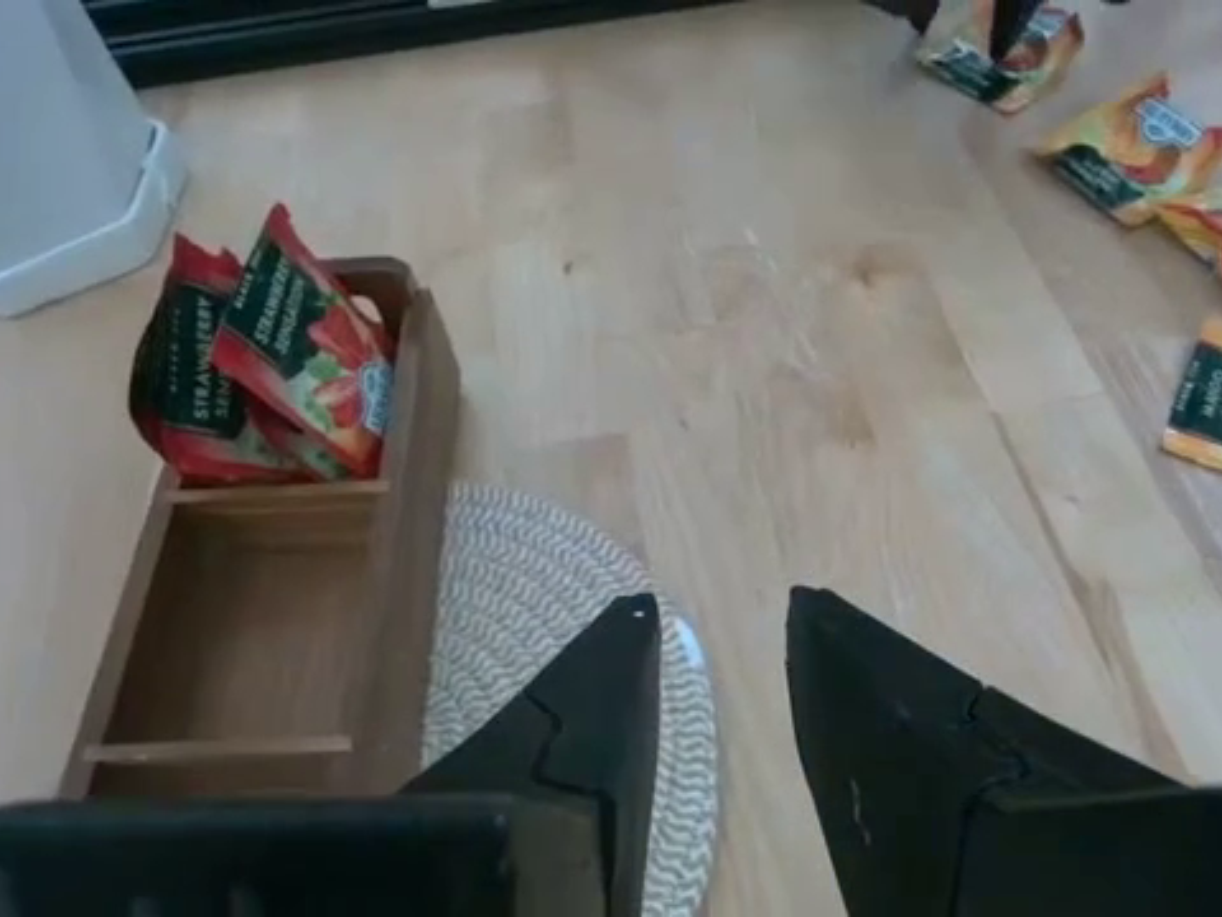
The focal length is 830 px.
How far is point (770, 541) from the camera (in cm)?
29.1
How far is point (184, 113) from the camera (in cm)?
44.2
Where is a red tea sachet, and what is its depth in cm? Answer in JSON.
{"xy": [301, 345], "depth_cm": 23.9}
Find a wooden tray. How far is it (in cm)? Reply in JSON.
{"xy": [260, 683], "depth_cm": 26.7}
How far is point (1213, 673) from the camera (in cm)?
25.8
